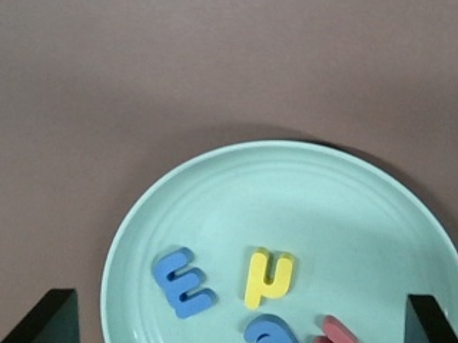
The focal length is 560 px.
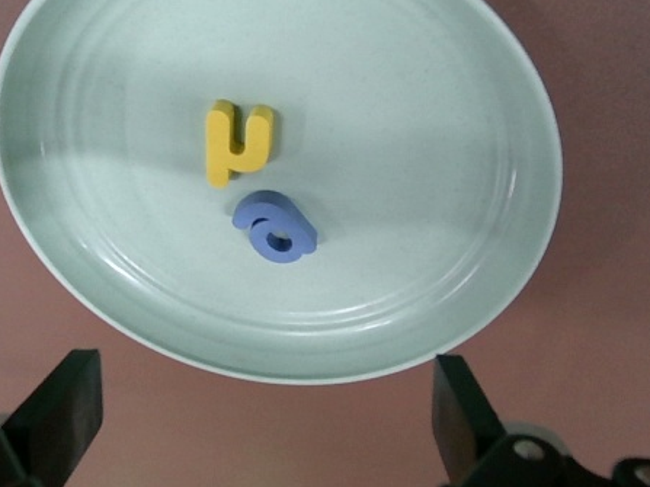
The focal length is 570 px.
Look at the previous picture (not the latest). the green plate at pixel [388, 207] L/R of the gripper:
Right.
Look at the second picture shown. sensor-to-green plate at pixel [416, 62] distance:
0.187 meters.
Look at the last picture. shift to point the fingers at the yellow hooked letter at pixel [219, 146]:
0.020 meters to the left, 0.067 meters up.
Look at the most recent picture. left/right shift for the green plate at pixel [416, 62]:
0.048 meters to the right.
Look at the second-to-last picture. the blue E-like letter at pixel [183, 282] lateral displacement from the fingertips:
0.043 meters to the left.
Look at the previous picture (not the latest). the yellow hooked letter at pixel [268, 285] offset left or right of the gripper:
0.005 meters to the right.
